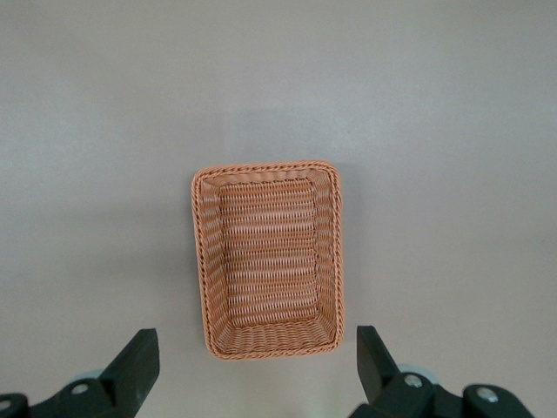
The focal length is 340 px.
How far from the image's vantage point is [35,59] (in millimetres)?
568

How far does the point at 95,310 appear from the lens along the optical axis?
2.086ft

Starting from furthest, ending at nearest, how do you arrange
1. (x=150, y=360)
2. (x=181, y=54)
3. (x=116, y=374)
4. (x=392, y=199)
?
(x=392, y=199)
(x=181, y=54)
(x=150, y=360)
(x=116, y=374)

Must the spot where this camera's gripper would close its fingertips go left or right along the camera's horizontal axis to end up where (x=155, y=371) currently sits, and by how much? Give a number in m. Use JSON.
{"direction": "left", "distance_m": 0.043}

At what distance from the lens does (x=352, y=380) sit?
676 millimetres

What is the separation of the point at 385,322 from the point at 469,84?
467 mm

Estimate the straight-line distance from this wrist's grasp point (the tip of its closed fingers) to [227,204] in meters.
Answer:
0.461

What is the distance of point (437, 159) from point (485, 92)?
14.3 centimetres

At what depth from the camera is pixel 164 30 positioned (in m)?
0.567

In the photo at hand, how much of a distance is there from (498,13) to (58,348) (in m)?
1.012

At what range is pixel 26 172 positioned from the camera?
1.954 ft

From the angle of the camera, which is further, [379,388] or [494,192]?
[494,192]

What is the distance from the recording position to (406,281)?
25.47 inches

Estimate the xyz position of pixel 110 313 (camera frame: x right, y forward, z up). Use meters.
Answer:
(-0.325, 0.638, -0.196)

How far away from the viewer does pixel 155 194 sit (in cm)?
60.8

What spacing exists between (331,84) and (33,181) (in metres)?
0.558

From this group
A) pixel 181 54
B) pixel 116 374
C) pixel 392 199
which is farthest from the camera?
pixel 392 199

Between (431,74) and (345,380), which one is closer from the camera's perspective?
(431,74)

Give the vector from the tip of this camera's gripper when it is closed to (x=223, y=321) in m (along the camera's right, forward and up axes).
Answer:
(-0.096, 0.463, -0.148)

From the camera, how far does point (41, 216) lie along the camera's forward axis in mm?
608

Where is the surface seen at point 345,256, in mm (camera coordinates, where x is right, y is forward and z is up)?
(122, 636, -87)

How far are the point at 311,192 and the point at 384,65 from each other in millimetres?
256

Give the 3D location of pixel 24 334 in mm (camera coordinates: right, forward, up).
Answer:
(-489, 638, -238)

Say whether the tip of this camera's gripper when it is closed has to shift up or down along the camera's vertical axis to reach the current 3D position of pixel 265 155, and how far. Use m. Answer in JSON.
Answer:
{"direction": "up", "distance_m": 0.158}

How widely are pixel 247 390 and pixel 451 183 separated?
56.4cm

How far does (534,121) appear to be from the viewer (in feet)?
1.992

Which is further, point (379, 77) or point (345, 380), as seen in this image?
point (345, 380)
